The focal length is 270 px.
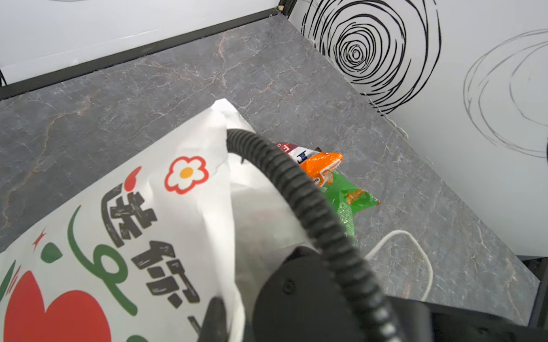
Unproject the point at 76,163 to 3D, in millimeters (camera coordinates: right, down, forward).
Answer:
(-262, -8, 320)

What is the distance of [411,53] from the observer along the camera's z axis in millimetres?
594

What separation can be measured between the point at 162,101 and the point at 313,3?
46.7cm

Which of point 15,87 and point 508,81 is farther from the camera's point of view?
point 508,81

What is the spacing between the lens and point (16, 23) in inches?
11.75

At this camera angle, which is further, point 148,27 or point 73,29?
point 148,27

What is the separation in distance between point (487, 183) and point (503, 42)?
25.1cm

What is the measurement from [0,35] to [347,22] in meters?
0.647

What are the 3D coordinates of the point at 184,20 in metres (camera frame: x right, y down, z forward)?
(-0.178, -0.279, 0.499)

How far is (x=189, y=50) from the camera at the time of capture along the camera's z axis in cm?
48.4

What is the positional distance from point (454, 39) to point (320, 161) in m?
0.387

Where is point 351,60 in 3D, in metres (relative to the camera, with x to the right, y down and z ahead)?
(0.178, -0.248, 0.676)

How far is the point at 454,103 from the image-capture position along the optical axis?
0.588 m

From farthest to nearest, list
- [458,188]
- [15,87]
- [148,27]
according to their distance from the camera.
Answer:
[458,188] → [148,27] → [15,87]

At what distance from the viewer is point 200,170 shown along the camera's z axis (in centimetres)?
10.3

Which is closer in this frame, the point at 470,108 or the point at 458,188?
the point at 470,108

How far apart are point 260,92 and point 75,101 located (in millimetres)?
311

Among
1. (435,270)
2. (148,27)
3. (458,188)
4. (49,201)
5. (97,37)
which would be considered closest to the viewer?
(49,201)

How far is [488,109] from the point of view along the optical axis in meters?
0.561

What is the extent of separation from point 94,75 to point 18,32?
0.344ft

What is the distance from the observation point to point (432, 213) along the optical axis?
55.1 cm

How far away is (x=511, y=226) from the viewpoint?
0.629 metres

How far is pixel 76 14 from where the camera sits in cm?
34.6
